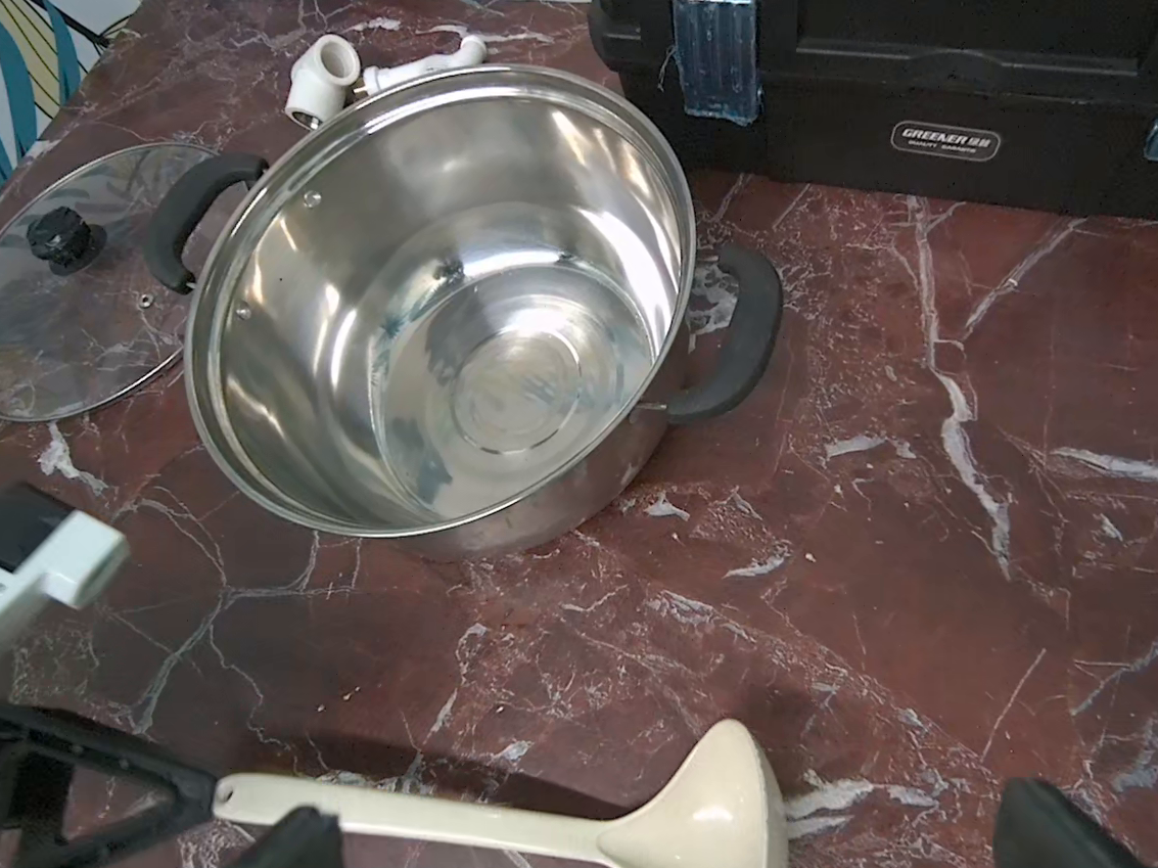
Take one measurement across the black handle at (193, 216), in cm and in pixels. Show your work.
Actual span ≈ 7.9 cm
Opposite edges: (155, 277), (232, 154)
Apparent span = √((232 - 155)² + (277 - 154)²) = 145 px
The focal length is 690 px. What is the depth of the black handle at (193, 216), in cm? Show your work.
Depth = focal length × actual span / apparent span = 690 × 7.9 / 145 = 37.6 cm
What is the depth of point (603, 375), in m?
0.436
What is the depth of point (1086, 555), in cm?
35.5
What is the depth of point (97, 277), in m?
0.537
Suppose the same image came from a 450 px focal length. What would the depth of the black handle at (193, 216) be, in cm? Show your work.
Depth = focal length × actual span / apparent span = 450 × 7.9 / 145 = 24.5 cm
